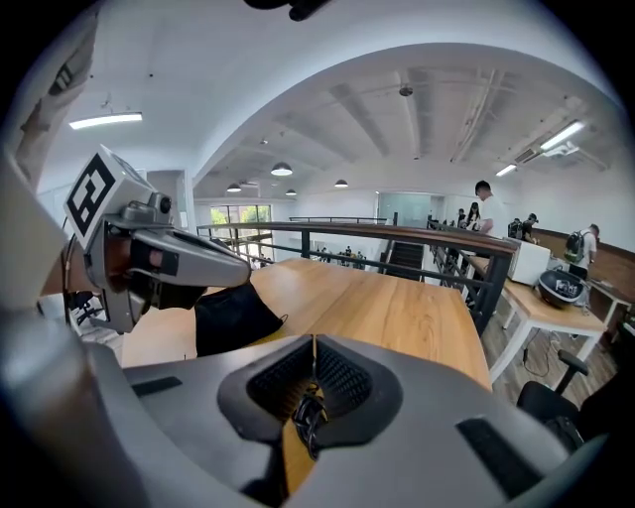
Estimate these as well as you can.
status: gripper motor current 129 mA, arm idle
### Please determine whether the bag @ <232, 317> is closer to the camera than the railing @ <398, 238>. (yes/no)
Yes

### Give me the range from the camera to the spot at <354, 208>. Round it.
20 feet

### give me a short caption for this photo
robot gripper at a wooden table

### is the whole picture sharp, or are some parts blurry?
the middle is fairly clear, but the lower left edge is blurry.

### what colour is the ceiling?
white

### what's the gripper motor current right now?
the gripper motor current is 129 mA.

